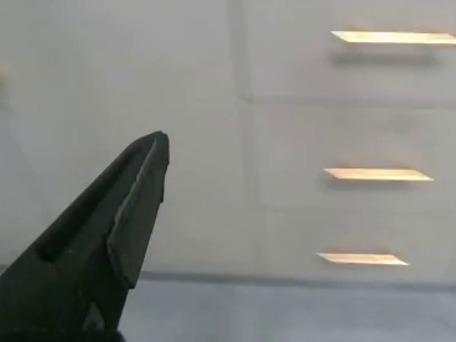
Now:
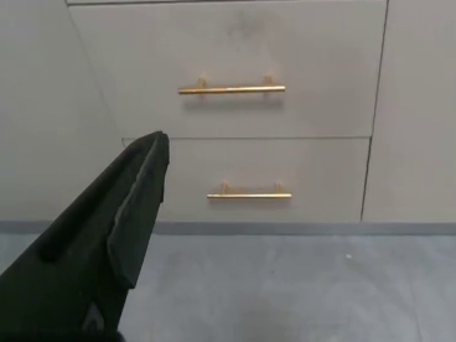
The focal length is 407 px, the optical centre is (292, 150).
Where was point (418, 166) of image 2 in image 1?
out of view
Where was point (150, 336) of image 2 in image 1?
out of view
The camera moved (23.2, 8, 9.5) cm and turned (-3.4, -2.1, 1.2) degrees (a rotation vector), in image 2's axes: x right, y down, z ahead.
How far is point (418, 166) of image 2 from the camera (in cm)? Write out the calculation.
Match in image 1: out of view, so can't triangulate
Depth ~ 73.2 cm
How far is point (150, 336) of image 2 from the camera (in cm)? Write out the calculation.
Match in image 1: out of view, so can't triangulate
Depth ~ 71.0 cm
